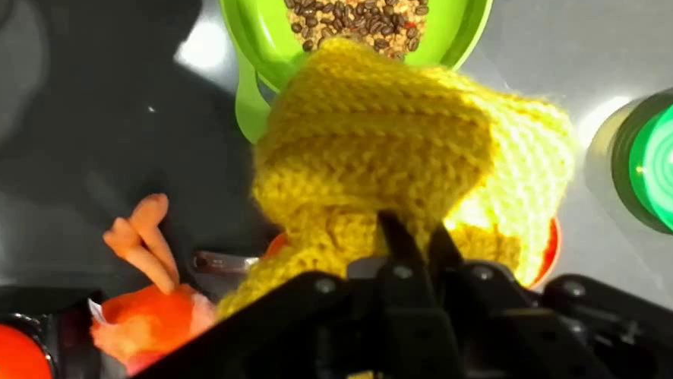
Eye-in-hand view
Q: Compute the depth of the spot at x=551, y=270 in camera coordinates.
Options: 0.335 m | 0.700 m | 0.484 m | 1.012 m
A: 0.484 m
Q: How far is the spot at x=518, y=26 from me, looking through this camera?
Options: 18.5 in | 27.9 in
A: 18.5 in
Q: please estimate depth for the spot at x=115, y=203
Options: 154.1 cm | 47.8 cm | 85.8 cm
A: 47.8 cm
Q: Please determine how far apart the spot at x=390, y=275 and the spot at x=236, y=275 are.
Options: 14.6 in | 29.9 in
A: 14.6 in
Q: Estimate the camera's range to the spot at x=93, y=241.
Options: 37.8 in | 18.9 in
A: 18.9 in
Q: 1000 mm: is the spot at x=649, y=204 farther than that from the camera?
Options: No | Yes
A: No
